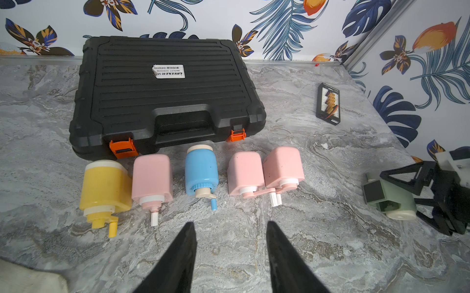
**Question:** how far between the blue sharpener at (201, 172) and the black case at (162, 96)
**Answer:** 16.9 centimetres

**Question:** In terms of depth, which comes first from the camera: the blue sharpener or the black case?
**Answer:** the blue sharpener

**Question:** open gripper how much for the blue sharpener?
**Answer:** 5.5 centimetres

